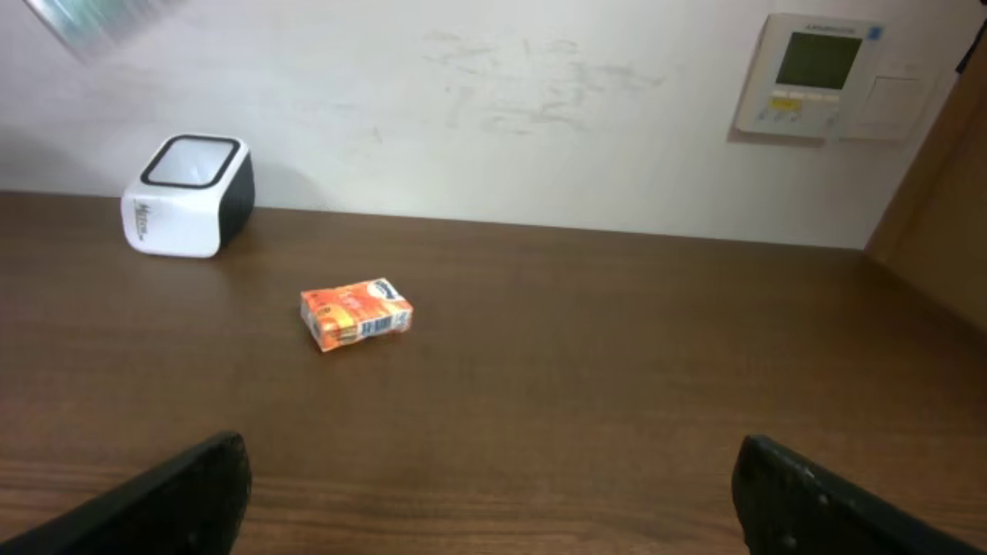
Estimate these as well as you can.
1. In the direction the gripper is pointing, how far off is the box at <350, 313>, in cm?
26.6
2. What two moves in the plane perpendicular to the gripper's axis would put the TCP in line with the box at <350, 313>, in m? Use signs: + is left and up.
(0.108, -0.116)
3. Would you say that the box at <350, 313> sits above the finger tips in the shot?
yes
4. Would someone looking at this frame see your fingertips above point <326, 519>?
yes
